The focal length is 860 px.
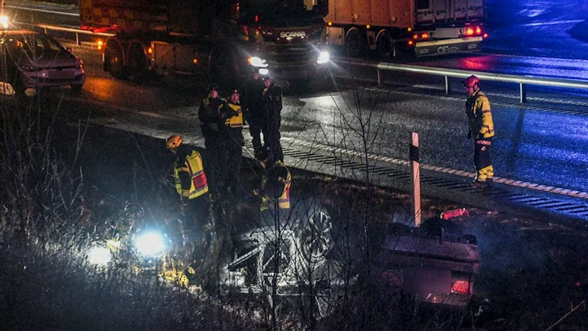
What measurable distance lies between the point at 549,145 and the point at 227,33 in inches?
370

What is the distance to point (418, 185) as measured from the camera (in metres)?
8.75

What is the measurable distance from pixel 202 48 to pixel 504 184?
11540 millimetres

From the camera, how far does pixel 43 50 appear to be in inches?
797

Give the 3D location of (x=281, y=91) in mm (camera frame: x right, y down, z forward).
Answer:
(-178, -1017, 11934)

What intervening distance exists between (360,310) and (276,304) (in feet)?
2.19

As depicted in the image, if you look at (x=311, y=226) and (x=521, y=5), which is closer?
(x=311, y=226)

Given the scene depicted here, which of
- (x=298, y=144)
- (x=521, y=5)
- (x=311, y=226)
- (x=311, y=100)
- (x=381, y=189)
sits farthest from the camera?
(x=521, y=5)

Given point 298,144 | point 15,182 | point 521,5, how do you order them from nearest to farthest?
point 15,182
point 298,144
point 521,5

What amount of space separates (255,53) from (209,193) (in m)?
10.9

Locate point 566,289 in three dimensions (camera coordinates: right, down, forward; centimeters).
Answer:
(236, 108, 743)

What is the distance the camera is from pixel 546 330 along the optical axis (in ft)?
19.7

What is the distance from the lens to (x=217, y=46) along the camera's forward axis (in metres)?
20.7

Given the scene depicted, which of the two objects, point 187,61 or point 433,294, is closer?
point 433,294

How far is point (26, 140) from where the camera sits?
735cm

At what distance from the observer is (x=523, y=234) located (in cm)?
887

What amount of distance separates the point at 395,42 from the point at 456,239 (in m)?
19.1

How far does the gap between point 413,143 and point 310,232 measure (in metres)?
2.08

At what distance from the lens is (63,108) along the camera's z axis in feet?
61.7

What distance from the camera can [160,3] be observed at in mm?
22274

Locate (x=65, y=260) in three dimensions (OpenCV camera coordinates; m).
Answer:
(-1.85, 0.77, 7.03)

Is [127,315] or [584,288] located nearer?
[127,315]

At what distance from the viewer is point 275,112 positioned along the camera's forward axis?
37.7ft
